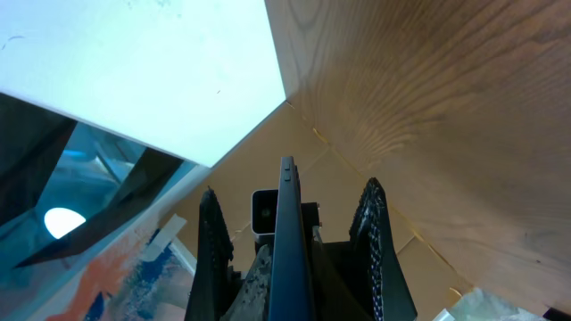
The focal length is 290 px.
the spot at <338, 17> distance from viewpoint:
359 mm.
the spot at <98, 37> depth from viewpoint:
352 mm.
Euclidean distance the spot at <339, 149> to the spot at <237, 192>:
355 mm.
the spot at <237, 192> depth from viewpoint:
951 mm.
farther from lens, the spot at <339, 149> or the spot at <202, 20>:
The spot at <339, 149>.
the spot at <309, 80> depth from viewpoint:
636 mm.
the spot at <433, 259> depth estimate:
888 mm.
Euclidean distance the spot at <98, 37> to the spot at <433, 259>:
989 mm.
